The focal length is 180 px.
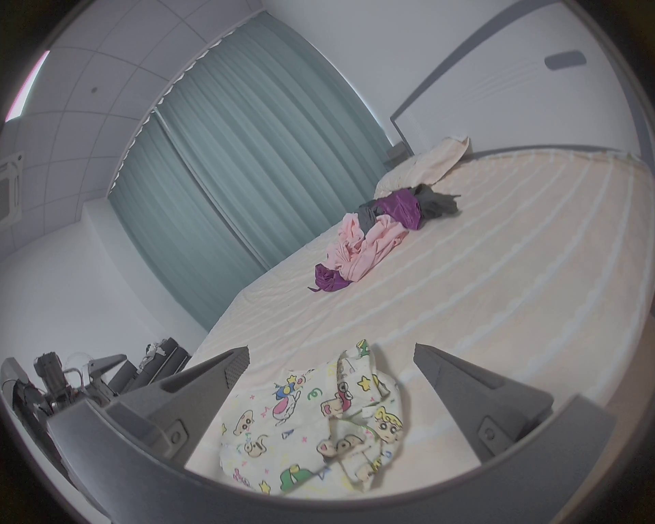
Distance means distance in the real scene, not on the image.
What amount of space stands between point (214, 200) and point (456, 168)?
2.017 metres

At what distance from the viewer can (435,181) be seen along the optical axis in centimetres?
68.1

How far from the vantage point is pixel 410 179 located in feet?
2.420

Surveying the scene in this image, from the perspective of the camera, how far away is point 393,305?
316mm

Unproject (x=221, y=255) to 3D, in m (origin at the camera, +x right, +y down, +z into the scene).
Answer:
(-1.219, -0.080, 1.848)

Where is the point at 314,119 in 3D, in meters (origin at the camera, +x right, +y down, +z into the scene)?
(-0.116, -1.301, 1.330)

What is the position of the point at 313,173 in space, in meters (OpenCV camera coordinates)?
(-0.130, -0.823, 1.525)

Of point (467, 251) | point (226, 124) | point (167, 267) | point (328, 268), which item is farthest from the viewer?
point (167, 267)

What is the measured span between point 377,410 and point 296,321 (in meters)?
0.363

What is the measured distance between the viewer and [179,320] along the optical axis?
1973 millimetres

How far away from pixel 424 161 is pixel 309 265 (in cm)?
76.7

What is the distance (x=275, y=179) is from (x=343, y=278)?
1435 millimetres

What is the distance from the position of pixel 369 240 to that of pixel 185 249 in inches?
89.28

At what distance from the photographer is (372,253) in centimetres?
48.5

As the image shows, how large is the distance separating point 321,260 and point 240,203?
128.9 centimetres

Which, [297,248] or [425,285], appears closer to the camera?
[425,285]

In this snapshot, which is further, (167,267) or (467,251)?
(167,267)

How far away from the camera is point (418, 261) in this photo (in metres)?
0.373

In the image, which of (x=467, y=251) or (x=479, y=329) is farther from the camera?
(x=467, y=251)

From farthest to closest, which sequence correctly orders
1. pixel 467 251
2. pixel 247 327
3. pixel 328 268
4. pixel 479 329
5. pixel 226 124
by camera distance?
pixel 226 124 > pixel 247 327 > pixel 328 268 > pixel 467 251 > pixel 479 329

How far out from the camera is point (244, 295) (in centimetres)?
132.4

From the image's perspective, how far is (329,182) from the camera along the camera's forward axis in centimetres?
155.7

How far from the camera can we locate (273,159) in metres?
1.462
